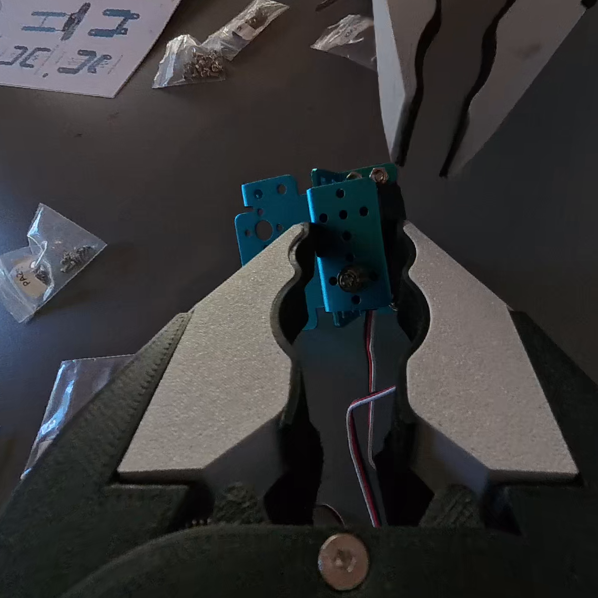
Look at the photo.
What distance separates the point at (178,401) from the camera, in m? 0.080
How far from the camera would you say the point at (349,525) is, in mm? 155
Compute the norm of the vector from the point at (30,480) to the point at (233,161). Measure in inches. 8.4
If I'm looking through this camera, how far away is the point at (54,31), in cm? 39.9
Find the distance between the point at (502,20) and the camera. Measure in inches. 4.6
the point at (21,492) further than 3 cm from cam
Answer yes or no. yes
